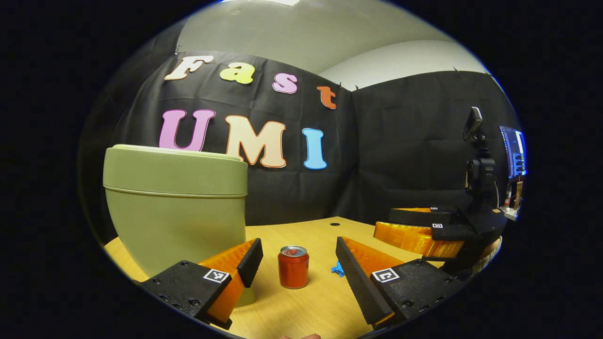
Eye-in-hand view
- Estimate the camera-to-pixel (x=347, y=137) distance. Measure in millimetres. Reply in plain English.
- 1110 millimetres.
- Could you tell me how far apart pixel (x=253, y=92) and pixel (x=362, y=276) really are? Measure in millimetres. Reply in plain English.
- My estimate is 981 millimetres.
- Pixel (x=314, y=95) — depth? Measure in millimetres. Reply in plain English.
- 1002 millimetres.
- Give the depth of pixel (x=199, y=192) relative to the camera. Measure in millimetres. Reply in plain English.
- The camera is 133 millimetres from pixel (x=199, y=192).
